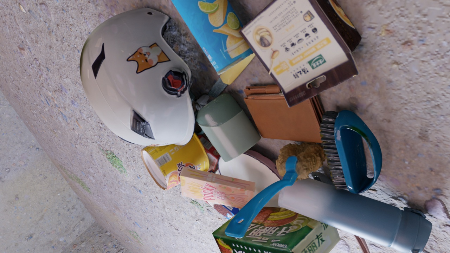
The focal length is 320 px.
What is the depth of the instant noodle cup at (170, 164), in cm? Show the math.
Edge pixels: (148, 172), (203, 147)
Physical size ≈ 14.0 cm
Size in pixels = √((203 - 148)² + (172 - 147)²) = 60 px
Depth = focal length · physical size / size in pixels = 320 · 14.0 / 60 = 74.7 cm
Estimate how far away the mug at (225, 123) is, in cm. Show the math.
Edge pixels: (210, 101), (245, 151)
Physical size ≈ 11.5 cm
Size in pixels = √((245 - 210)² + (151 - 101)²) = 61 px
Depth = focal length · physical size / size in pixels = 320 · 11.5 / 61 = 60.3 cm
